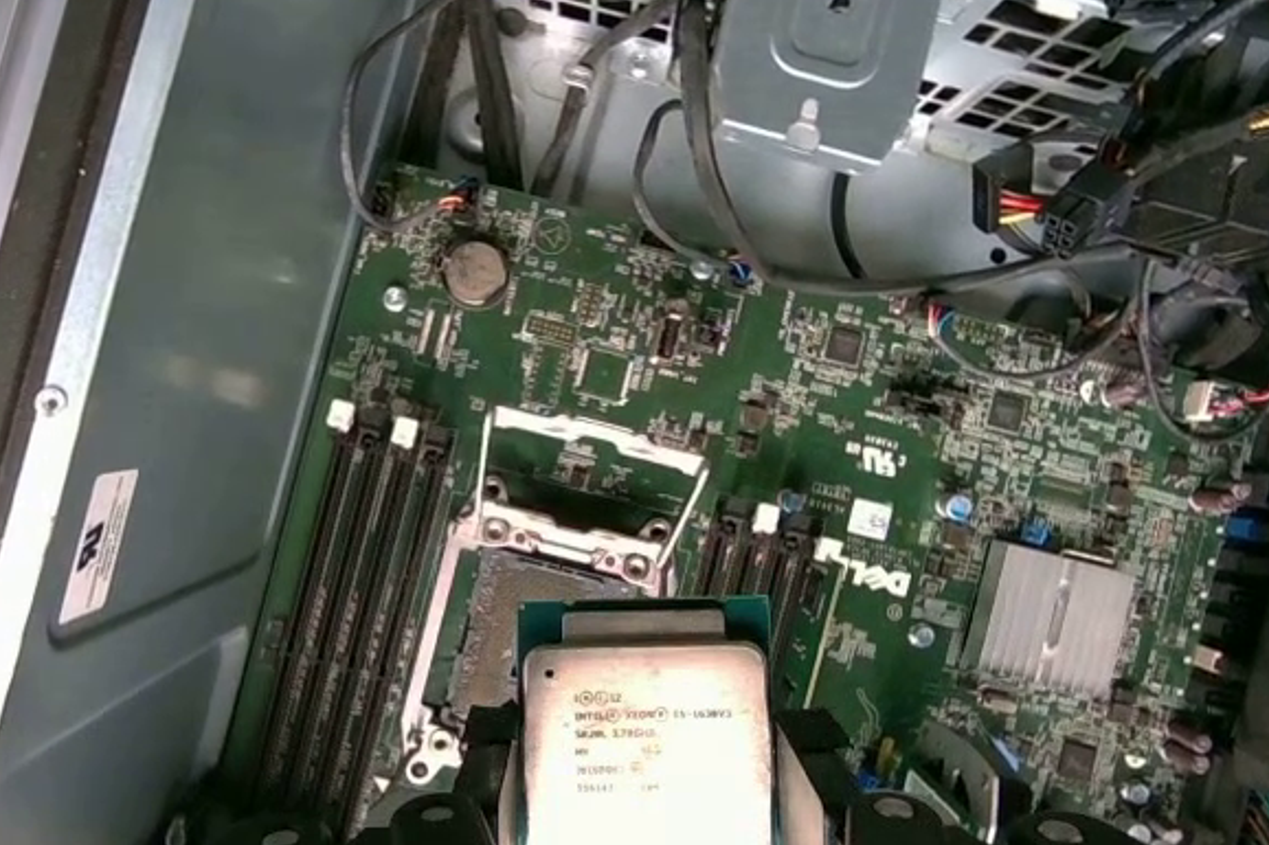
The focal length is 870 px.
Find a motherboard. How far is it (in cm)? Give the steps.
Pixel: (563, 411)
Edge pixels: (298, 478), (1184, 700)
Size in the image = sqrt((1184 - 298)^2 + (700 - 478)^2) = 913 px
Real size: about 30.1 cm
Distance from the camera = focal length * real size / size in the image = 870 * 30.1 / 913 = 28.7 cm
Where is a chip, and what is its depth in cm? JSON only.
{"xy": [1006, 409], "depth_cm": 28.6}
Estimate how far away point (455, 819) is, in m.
0.106
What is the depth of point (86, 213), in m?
0.134
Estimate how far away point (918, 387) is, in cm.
28.6
